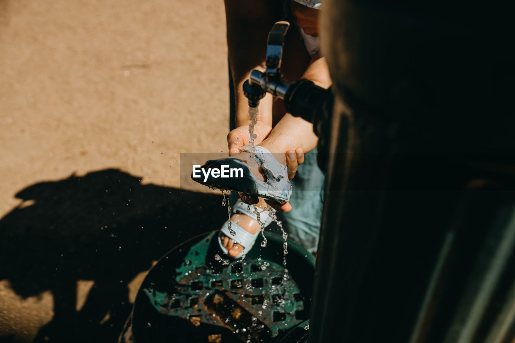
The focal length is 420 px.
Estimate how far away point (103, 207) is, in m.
0.896
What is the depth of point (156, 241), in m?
0.823
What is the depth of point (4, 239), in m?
0.828
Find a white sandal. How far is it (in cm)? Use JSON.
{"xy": [242, 231], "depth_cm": 65.4}
